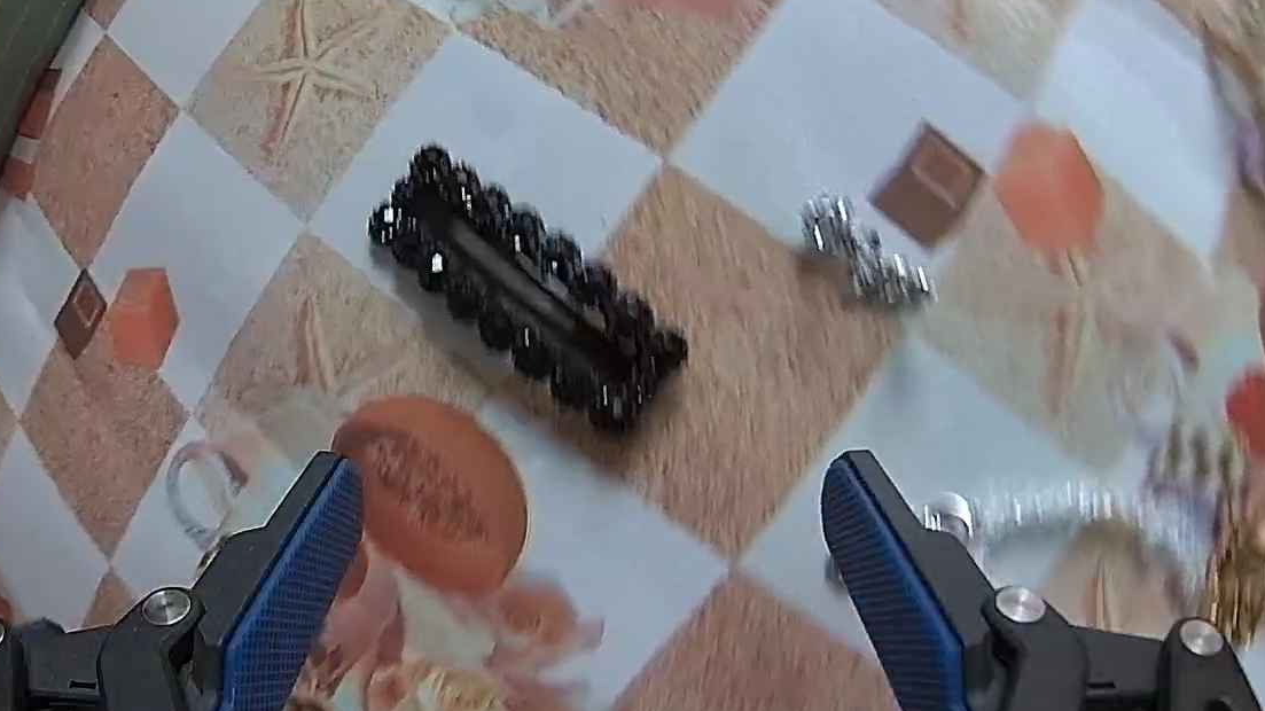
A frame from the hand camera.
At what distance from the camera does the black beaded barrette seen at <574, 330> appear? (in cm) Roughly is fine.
15 cm
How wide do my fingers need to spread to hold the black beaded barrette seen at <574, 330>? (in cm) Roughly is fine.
3 cm
